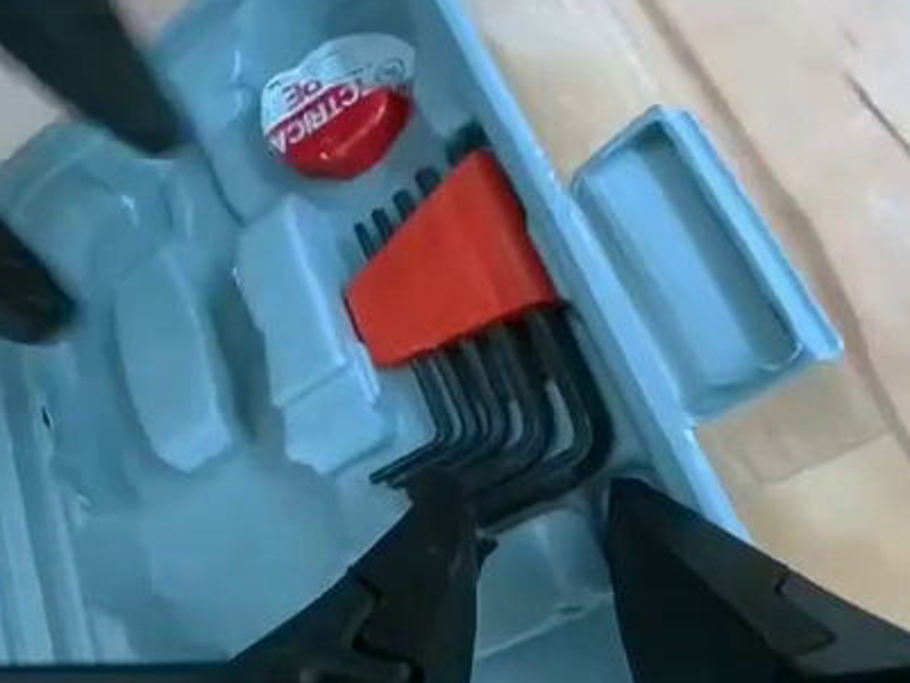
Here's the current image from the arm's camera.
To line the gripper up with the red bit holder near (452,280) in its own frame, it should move 15 mm left and 29 mm up.
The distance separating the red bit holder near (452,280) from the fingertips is 42 mm.
